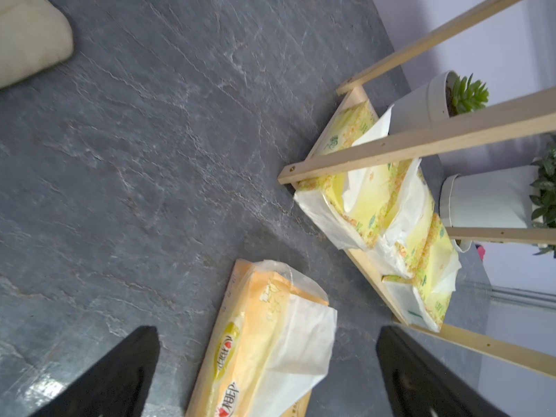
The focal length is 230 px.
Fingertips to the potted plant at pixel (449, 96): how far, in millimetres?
425 millimetres.
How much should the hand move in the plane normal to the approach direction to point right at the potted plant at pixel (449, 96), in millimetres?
Right: 277 millimetres, up: 67 millimetres.
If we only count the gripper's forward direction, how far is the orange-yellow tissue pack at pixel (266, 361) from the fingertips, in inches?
1.9 inches.
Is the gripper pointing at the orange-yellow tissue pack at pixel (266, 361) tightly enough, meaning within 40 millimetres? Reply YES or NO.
NO.
